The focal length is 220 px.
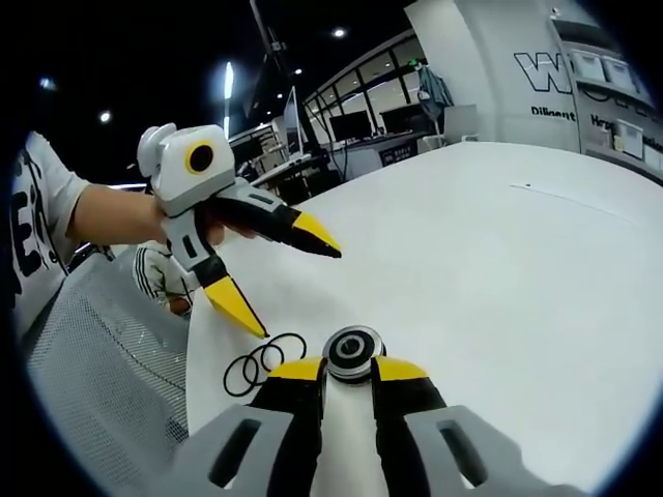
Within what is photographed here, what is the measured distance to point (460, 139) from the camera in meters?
1.739

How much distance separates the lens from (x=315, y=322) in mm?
194

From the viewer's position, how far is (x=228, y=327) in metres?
0.224

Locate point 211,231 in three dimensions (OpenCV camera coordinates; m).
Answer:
(-0.136, -0.025, 0.199)

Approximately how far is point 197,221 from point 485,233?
30.0 cm

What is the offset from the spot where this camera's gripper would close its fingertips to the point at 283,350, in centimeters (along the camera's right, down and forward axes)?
(-5.6, 2.2, 5.0)

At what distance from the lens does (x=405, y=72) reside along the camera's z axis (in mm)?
2384

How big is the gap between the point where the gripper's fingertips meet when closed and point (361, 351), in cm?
1.0

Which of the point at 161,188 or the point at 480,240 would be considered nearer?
the point at 161,188

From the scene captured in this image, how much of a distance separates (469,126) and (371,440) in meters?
2.391

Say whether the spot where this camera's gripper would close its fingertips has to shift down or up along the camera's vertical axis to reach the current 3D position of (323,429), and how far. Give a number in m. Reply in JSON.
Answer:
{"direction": "down", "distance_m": 0.047}

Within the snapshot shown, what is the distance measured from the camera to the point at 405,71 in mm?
2378

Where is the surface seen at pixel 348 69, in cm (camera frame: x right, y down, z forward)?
(11.7, -347.5, 301.6)

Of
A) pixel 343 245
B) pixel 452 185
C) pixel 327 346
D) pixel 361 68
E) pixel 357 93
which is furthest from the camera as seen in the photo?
pixel 357 93

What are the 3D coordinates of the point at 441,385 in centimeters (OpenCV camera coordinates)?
(6.1, 8.0, 10.8)

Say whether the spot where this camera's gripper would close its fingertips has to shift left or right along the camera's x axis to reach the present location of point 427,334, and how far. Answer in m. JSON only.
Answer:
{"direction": "right", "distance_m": 0.058}

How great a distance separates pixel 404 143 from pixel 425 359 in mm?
2238

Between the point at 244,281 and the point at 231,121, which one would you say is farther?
the point at 231,121

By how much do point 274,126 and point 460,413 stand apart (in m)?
5.511

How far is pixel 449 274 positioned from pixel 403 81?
3679 mm

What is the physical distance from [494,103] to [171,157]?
2.380m

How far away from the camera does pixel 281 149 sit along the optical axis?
12.005ft

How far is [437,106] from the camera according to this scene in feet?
5.632

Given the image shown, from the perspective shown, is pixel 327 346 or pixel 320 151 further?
pixel 320 151

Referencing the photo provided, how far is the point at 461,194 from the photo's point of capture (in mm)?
334

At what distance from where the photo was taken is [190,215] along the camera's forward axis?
5.98 inches

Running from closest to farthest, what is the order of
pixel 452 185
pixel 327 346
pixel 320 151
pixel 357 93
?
pixel 327 346
pixel 452 185
pixel 320 151
pixel 357 93
